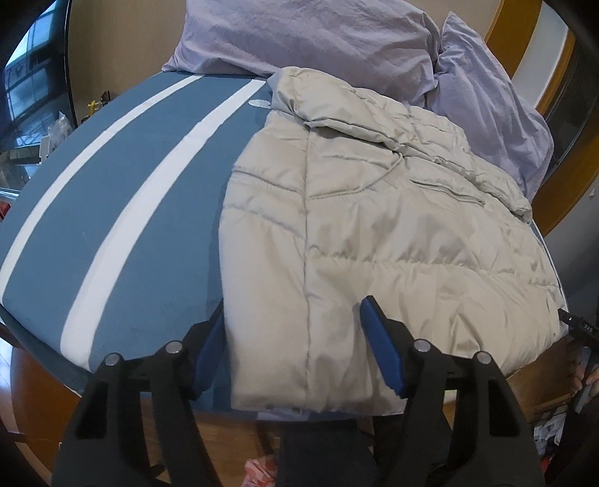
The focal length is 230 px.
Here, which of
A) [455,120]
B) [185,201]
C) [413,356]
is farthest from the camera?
[455,120]

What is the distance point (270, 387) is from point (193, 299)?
0.07m

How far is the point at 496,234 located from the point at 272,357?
0.26 m

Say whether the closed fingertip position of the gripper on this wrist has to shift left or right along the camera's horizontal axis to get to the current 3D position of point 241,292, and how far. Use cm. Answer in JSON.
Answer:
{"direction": "left", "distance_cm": 2.5}

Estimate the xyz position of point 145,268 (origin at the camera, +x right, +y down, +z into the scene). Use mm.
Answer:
(-96, 15, 122)

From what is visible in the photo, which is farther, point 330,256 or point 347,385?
point 330,256

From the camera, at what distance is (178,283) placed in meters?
0.12

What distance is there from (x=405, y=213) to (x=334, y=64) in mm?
401

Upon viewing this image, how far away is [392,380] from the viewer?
0.220 ft

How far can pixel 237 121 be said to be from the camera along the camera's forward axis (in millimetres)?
250

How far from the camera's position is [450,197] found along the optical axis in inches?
7.70

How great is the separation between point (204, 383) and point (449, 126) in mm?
451

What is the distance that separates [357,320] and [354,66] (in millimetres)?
482

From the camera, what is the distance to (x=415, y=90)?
41.1 cm

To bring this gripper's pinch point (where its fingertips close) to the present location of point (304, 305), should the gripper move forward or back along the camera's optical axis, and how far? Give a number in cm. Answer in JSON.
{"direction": "back", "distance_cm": 3.2}

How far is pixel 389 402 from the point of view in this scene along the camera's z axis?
8.5 cm

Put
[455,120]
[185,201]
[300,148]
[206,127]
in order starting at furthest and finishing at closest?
[455,120], [206,127], [300,148], [185,201]

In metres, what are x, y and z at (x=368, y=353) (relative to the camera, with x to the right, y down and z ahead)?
(0.032, 0.050, 0.094)

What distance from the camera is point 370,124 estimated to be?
0.720ft

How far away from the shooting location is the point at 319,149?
198 mm

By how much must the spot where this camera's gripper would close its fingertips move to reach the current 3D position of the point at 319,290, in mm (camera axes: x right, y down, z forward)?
(10, -14, -27)

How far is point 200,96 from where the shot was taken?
28.1cm

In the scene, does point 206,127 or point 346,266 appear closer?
point 346,266

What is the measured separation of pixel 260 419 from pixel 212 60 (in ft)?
1.72

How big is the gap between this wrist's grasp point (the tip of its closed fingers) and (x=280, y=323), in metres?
0.04

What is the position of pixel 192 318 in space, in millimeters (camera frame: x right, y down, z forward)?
(-59, 41, 114)

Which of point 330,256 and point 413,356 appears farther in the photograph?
point 330,256
